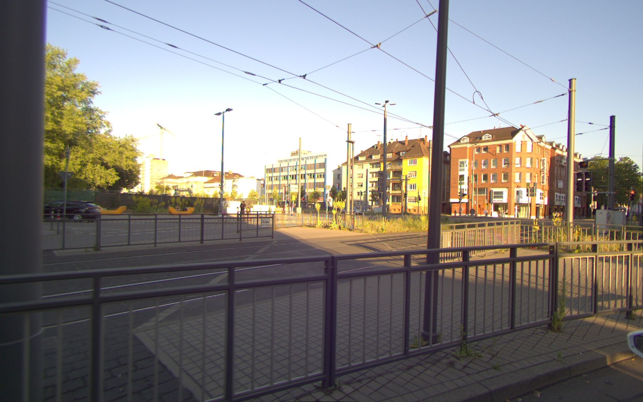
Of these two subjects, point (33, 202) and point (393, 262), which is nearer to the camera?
point (33, 202)

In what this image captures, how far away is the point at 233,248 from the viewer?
31.6 ft

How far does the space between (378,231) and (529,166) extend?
72.7 metres

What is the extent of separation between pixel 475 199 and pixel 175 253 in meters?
81.1

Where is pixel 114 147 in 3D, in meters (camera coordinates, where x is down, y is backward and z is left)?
(-8.17, -50.31, 31.95)

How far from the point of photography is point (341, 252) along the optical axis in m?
9.09

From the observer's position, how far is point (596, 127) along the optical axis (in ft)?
60.5

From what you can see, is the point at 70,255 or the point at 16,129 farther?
the point at 70,255

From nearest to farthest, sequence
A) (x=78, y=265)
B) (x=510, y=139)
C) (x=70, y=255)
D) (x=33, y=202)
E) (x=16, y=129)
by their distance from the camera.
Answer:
(x=16, y=129)
(x=33, y=202)
(x=78, y=265)
(x=70, y=255)
(x=510, y=139)

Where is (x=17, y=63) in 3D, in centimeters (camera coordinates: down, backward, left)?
(-82, -202, 188)

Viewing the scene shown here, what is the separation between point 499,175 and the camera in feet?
248

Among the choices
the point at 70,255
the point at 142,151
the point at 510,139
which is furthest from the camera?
the point at 510,139

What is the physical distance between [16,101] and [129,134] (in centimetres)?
5725

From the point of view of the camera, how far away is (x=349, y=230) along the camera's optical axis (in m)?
16.2

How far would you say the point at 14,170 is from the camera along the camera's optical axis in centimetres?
206

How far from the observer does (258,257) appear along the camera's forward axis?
8046mm

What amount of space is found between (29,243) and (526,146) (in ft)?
286

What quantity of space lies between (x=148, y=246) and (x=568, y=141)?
1565 cm

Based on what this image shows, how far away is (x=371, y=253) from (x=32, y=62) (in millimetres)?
8004

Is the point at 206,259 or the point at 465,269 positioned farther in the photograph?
the point at 206,259

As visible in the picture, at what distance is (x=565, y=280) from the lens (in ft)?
20.2

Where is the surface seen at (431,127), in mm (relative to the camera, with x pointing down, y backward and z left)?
(-680, -3067, -1002)

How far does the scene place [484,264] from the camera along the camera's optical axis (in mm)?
7576
